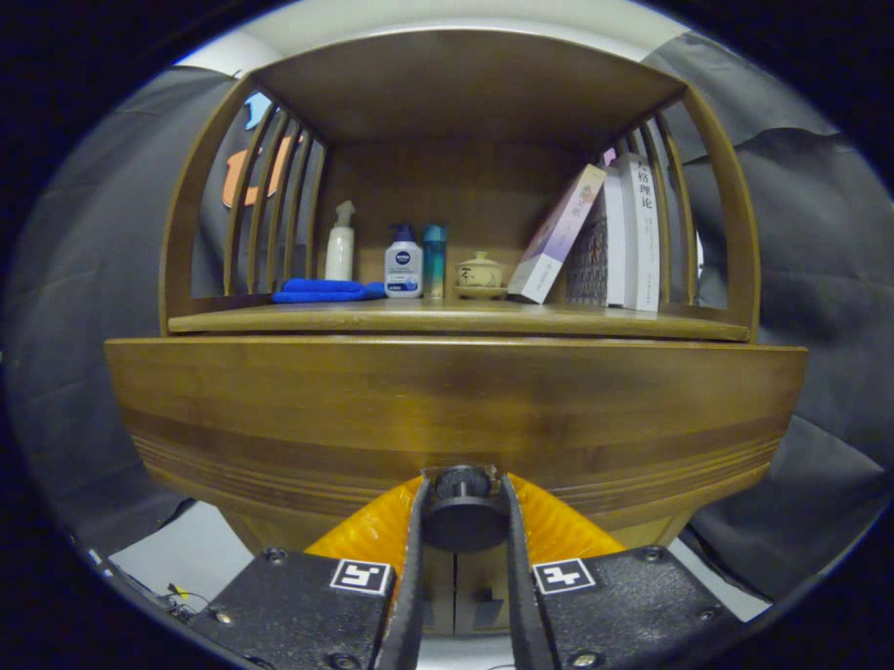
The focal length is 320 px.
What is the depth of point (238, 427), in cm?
12.9
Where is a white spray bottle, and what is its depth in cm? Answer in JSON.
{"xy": [340, 242], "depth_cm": 44.8}
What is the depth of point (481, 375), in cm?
13.0
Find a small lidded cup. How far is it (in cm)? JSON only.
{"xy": [480, 271], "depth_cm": 44.3}
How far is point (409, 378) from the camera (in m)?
0.129
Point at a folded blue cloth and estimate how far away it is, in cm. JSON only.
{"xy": [324, 290], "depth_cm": 37.5}
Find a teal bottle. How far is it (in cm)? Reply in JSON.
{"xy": [435, 260], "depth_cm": 49.3}
